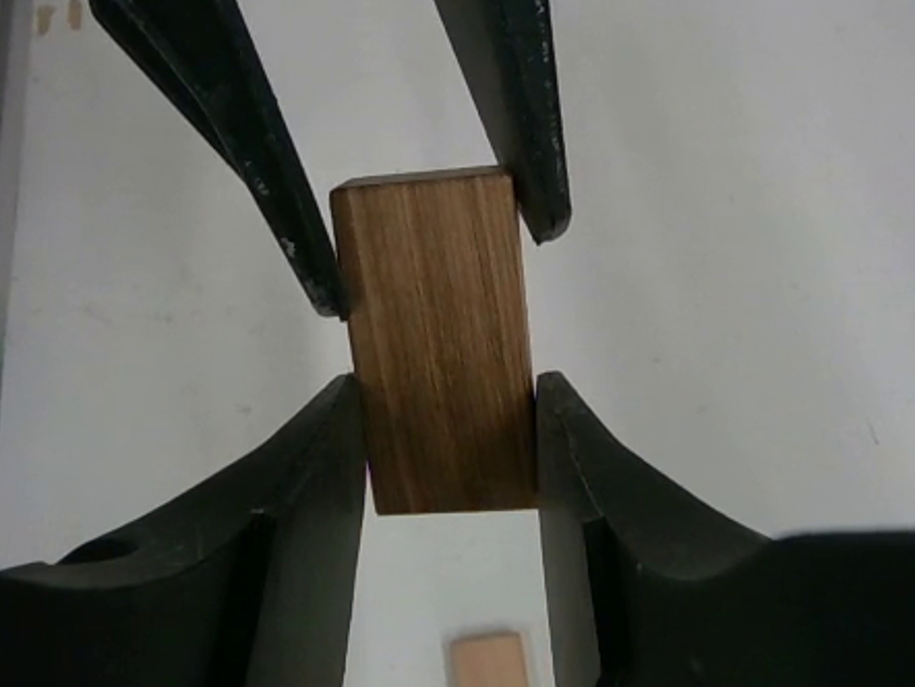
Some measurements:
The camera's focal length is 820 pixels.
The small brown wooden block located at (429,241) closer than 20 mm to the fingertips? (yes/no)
no

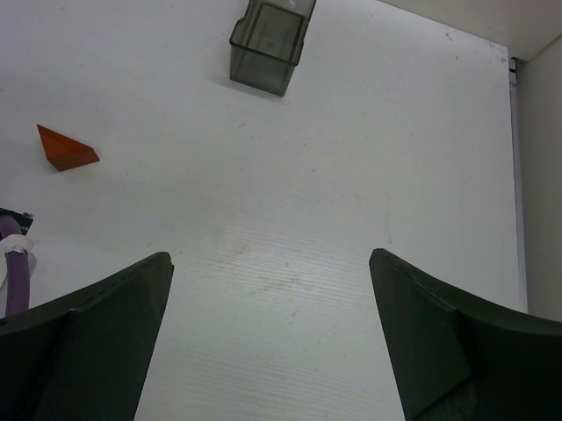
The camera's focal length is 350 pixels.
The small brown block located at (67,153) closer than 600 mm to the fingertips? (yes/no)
yes

